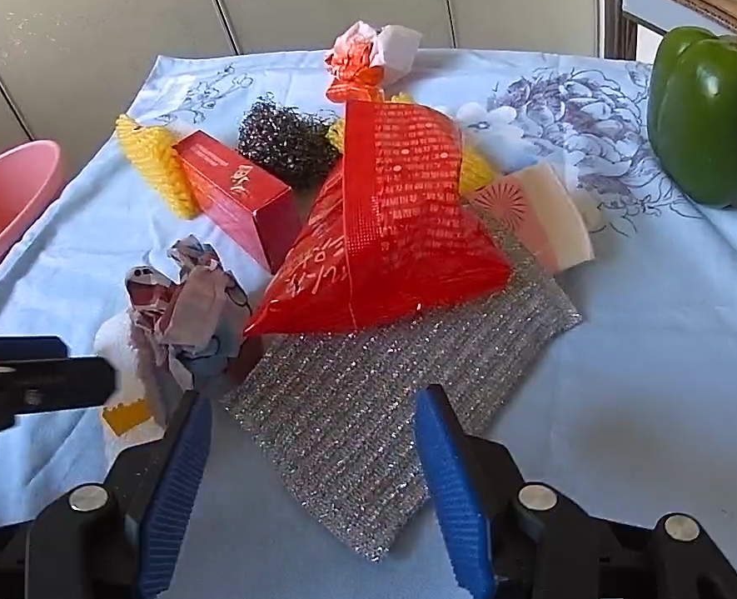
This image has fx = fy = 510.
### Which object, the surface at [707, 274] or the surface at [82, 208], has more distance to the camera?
the surface at [82, 208]

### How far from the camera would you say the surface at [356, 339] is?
18.8 cm

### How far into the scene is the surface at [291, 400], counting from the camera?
19.0 cm

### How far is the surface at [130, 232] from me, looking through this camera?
30.2 cm

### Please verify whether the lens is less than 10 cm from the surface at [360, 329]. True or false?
false

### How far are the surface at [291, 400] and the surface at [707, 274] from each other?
19.4 cm

